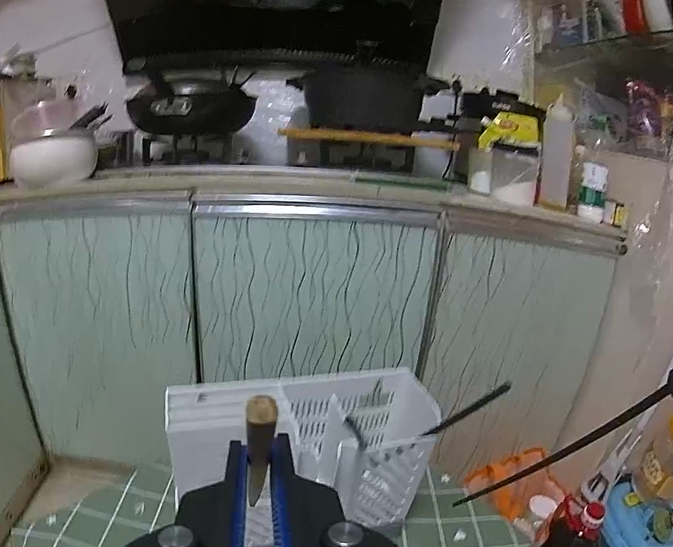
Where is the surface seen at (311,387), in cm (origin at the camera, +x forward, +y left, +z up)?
(39.9, 2.3, -10.8)

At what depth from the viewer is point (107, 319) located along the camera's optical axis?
0.78 m

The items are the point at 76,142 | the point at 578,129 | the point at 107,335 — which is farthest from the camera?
the point at 578,129

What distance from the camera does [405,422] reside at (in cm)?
42.6

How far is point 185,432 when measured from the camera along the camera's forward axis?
308 millimetres

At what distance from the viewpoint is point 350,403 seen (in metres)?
0.42

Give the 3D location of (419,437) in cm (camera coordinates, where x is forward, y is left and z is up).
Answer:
(36.7, -7.9, -14.4)

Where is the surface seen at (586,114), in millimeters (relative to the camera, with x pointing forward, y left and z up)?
(1003, -707, 464)

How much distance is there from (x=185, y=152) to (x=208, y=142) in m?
0.07

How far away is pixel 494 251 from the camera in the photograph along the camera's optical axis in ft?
2.57

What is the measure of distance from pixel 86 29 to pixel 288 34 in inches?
26.26

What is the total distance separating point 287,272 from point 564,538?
736 millimetres

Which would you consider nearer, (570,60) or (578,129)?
(578,129)

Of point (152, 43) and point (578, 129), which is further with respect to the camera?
point (152, 43)

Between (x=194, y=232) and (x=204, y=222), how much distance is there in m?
0.03

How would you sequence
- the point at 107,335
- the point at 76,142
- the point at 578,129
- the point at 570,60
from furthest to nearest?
the point at 570,60
the point at 578,129
the point at 107,335
the point at 76,142

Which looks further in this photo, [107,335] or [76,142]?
[107,335]

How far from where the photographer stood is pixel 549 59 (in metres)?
1.11

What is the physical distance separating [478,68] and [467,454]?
112.3cm

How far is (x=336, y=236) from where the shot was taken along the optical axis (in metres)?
0.77

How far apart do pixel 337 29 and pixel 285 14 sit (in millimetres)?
145

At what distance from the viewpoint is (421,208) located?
764 mm

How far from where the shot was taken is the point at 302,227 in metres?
0.76
